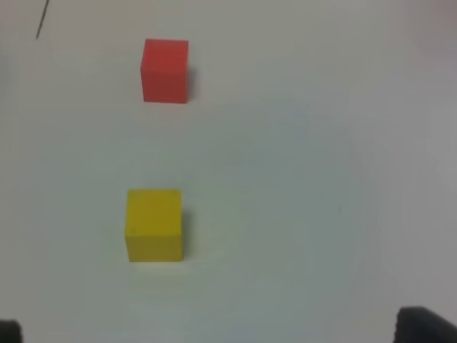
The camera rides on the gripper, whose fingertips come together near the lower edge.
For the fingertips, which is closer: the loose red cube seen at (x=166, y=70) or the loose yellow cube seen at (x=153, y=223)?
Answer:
It's the loose yellow cube.
